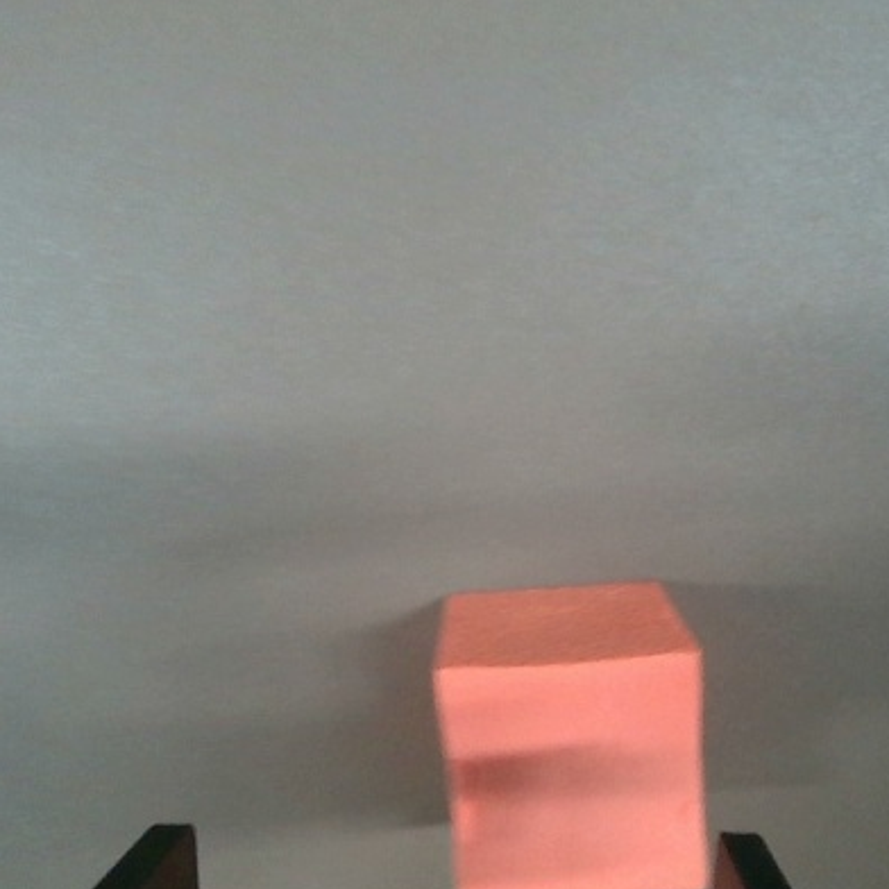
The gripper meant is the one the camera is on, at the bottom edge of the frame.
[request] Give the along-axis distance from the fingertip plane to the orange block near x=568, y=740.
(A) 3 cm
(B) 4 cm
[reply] A
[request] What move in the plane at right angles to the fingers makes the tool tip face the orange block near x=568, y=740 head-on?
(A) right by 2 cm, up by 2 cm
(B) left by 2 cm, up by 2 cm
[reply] A
